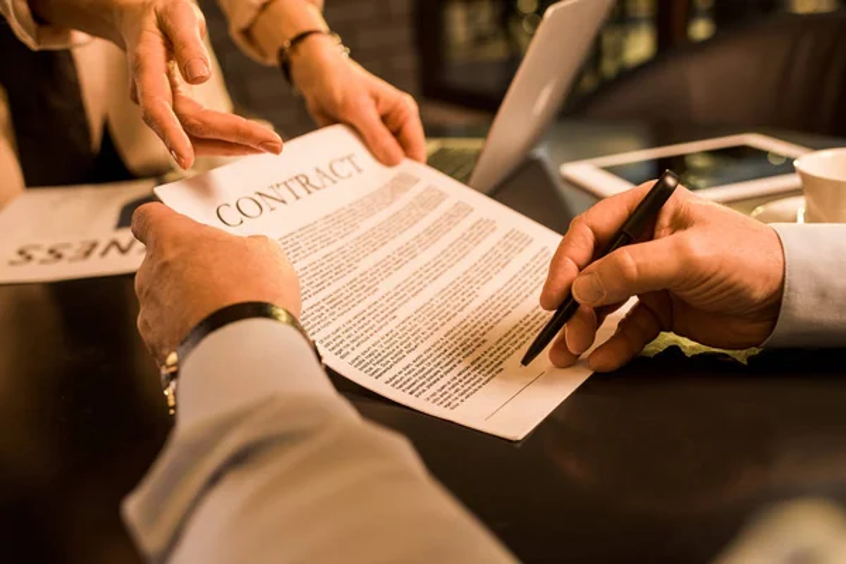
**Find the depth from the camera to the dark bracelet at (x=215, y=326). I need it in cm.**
60 cm

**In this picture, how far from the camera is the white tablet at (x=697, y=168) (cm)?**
105 cm

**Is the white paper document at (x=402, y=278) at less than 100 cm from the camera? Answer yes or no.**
Yes

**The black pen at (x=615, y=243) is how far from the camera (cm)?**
70 cm

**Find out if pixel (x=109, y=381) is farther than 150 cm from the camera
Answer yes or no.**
No

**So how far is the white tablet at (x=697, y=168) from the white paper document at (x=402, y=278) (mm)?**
389 mm

